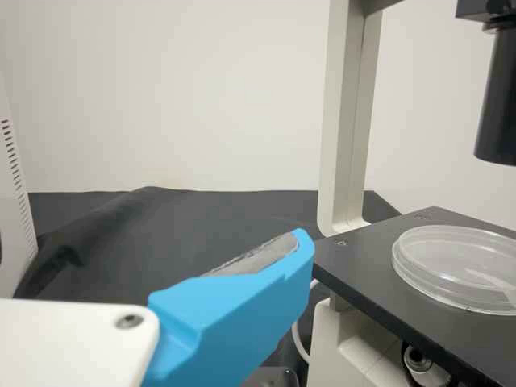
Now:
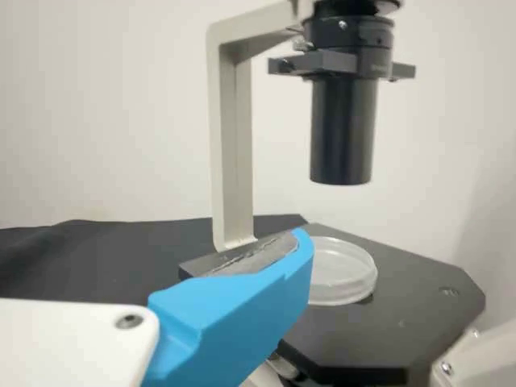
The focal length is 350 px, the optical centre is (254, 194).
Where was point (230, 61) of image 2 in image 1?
[360, 11]
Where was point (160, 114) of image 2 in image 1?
[236, 81]
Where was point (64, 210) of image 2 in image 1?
[139, 177]
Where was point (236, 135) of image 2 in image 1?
[356, 101]
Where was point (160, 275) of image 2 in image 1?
[240, 249]
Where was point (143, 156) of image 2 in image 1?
[217, 125]
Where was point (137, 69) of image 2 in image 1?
[217, 32]
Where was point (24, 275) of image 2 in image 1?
[109, 238]
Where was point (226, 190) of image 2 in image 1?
[340, 166]
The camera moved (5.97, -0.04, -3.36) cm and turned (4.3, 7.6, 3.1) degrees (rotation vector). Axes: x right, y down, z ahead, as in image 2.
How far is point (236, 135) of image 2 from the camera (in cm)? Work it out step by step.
Same point in image 1: (356, 101)
Lens distortion: small
Without the rotation = (356, 101) rotated by (-4.3, -7.6, -3.1) degrees = (302, 127)
Disparity in x = 302 - 236 = 66 px
Pixels from centre = 302 - 254 = 48 px
Depth = (focal length * move right - pixels from centre * move ahead) / disparity = (350 * 5.97 - 48 * (-3.36)) / 66 = (2089.5 - (-161.28)) / 66 = 2250.78 / 66 = 34.1 cm
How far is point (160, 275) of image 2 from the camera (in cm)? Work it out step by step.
Same point in image 1: (240, 249)
Lens distortion: small
Without the rotation = (240, 249) rotated by (-4.3, -7.6, -3.1) degrees = (196, 279)
Disparity in x = 196 - 160 = 36 px
Pixels from centre = 196 - 254 = -58 px
Depth = (focal length * move right - pixels from centre * move ahead) / disparity = (350 * 5.97 - (-58) * (-3.36)) / 36 = (2089.5 - 194.88) / 36 = 1894.62 / 36 = 52.6 cm
